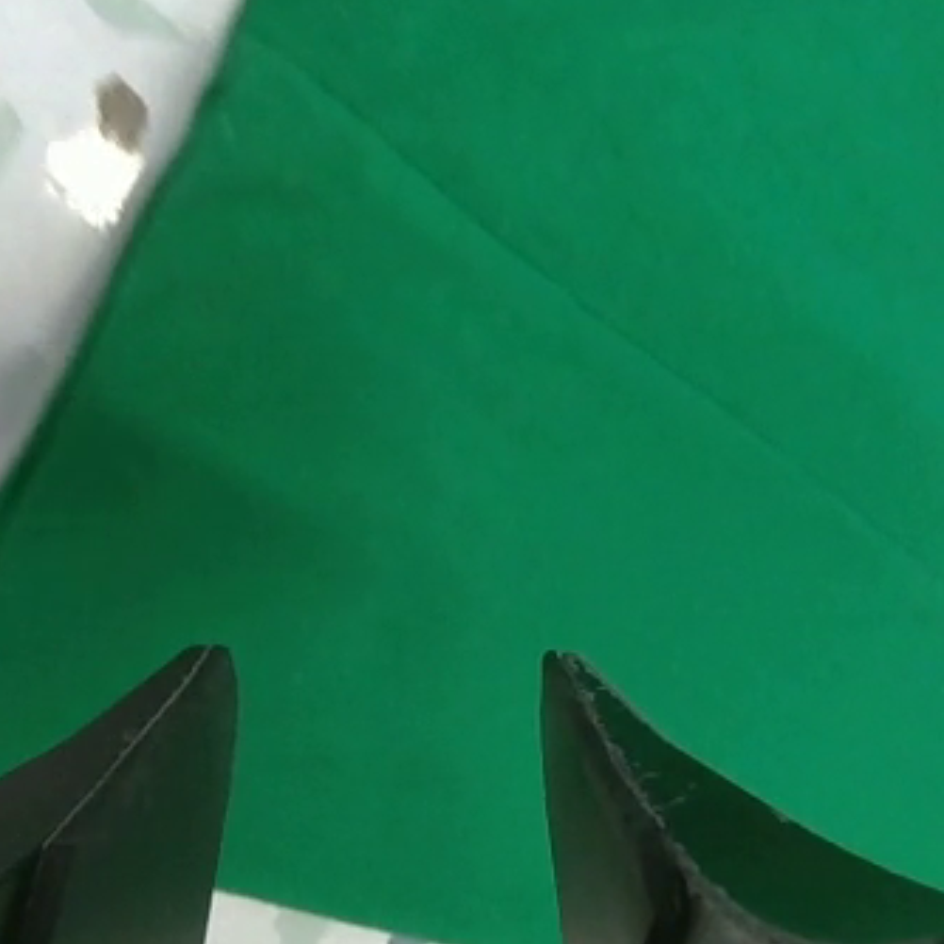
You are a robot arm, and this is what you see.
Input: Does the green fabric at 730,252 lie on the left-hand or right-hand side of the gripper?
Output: right
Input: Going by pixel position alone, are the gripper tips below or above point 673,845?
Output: above
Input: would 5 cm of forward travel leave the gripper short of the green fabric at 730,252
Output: yes
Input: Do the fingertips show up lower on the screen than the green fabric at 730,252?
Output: yes
